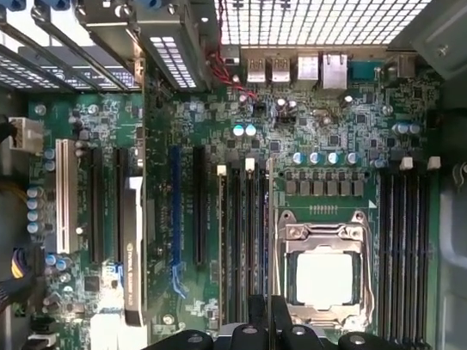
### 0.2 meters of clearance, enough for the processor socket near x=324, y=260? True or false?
true

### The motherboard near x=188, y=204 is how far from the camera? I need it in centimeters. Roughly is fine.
Its depth is about 26 centimeters.

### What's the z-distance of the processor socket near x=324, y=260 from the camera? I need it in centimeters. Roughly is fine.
It's about 26 centimeters away.

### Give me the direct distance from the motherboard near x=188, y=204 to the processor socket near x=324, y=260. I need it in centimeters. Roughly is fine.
About 11 centimeters apart.

